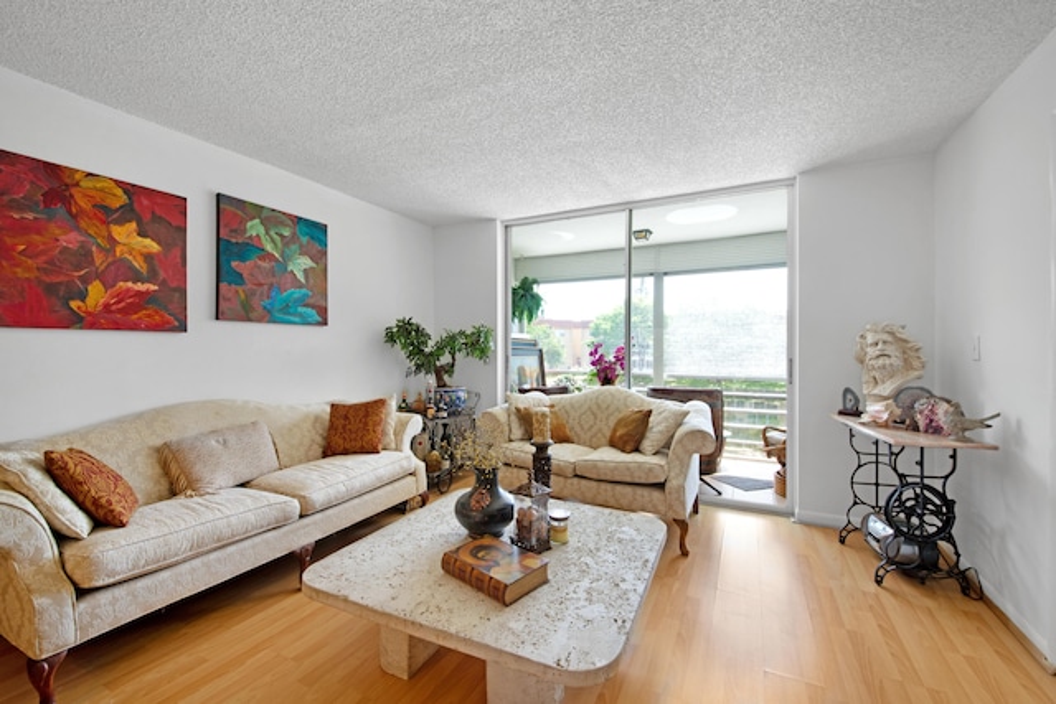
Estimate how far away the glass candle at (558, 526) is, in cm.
190.0
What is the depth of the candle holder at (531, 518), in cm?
182.7
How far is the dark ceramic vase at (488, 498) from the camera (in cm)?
187.6
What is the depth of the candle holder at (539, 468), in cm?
210.4
